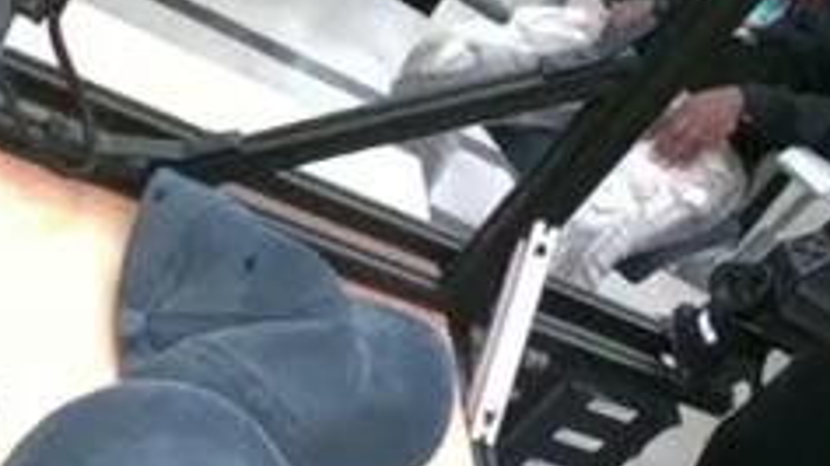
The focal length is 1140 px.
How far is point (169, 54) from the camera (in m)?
0.816
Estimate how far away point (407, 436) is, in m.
0.676
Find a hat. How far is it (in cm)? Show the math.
Pixel: (243, 324)
Endpoints: (126, 258), (439, 437)
Apparent size = √((439 − 126)² + (437 − 258)²) = 361 px
True size ≈ 20.7 cm
Distance from the camera = focal length × true size ÷ apparent size = 1140 × 20.7 ÷ 361 = 65.4 cm
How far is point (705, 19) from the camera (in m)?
0.689
